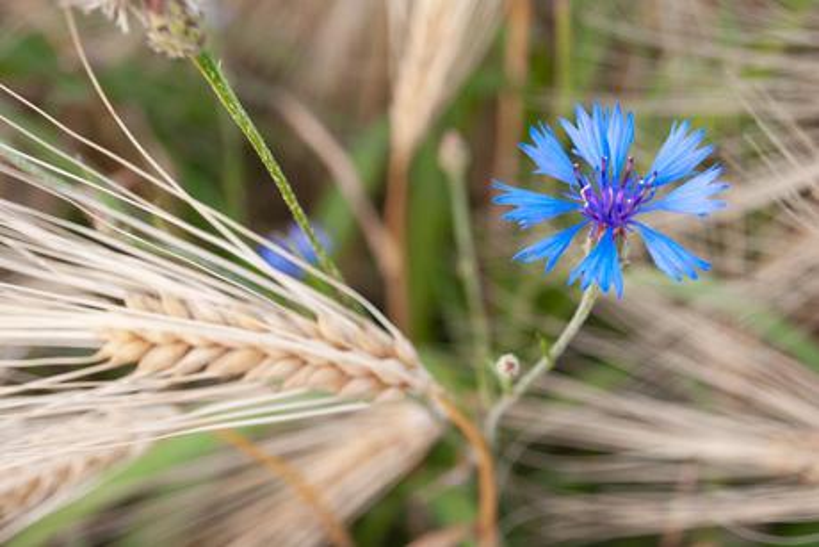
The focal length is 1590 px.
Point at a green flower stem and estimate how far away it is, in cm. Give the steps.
Position in the image: (262, 152)
Edge pixels: (202, 52), (339, 278)
Size in pixels = √((339 − 202)² + (278 − 52)²) = 264 px
True size ≈ 4.3 cm
Distance = focal length × true size ÷ size in pixels = 1590 × 4.3 ÷ 264 = 25.9 cm
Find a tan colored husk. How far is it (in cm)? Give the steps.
Position in the image: (260, 355)
Edge pixels: (104, 334), (417, 366)
Size in pixels = √((417 − 104)² + (366 − 334)²) = 315 px
True size ≈ 5.5 cm
Distance = focal length × true size ÷ size in pixels = 1590 × 5.5 ÷ 315 = 27.8 cm
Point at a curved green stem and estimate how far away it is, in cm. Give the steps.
Position in the image: (542, 362)
Edge pixels: (486, 437), (599, 289)
Size in pixels = √((599 − 486)² + (437 − 289)²) = 186 px
True size ≈ 3.3 cm
Distance = focal length × true size ÷ size in pixels = 1590 × 3.3 ÷ 186 = 28.2 cm
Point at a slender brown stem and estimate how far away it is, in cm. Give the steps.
Position in the image: (399, 237)
Edge pixels: (397, 152), (401, 328)
Size in pixels = √((401 − 397)² + (328 − 152)²) = 176 px
True size ≈ 4.6 cm
Distance = focal length × true size ÷ size in pixels = 1590 × 4.6 ÷ 176 = 41.6 cm
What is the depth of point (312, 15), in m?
0.493
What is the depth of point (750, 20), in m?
0.367
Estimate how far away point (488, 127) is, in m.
0.490
